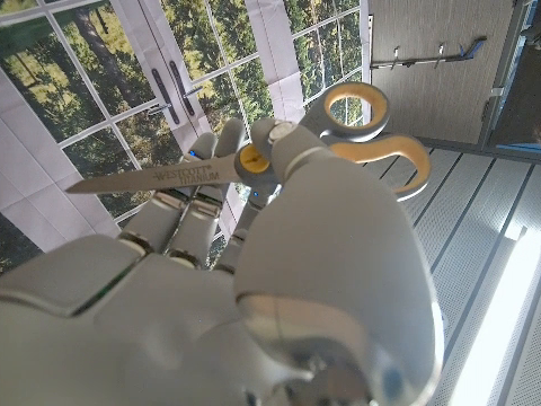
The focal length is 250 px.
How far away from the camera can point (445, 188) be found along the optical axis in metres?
1.838

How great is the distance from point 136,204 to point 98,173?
0.366 feet

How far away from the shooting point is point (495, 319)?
122.1 cm

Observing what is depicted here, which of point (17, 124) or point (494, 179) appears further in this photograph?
point (494, 179)

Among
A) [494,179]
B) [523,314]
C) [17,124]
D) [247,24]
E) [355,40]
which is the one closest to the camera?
[17,124]

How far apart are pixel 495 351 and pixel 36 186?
1746 millimetres

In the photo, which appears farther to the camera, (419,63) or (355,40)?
(419,63)

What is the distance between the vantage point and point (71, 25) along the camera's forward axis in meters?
0.493

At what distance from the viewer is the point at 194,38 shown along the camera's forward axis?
641 millimetres

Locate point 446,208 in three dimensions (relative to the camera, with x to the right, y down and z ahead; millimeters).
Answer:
(1168, 34, 1721)

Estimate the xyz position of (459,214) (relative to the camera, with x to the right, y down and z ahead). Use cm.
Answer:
(120.7, 7.3, 166.4)

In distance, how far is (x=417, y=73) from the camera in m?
1.965

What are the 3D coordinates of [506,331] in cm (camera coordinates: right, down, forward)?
(107.7, 54.3, 118.0)

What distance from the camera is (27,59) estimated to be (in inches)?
18.18

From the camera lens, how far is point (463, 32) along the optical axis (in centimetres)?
167.0

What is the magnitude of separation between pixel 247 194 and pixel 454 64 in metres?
1.835

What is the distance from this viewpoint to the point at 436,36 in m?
1.772

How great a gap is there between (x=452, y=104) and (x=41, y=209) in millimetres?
2404

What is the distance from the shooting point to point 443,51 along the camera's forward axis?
1.788m

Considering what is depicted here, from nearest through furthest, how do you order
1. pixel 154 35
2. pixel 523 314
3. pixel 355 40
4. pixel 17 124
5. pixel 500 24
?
1. pixel 17 124
2. pixel 154 35
3. pixel 355 40
4. pixel 523 314
5. pixel 500 24

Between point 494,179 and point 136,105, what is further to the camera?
point 494,179

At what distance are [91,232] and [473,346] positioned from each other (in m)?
1.584

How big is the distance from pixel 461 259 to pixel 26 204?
187.9 cm
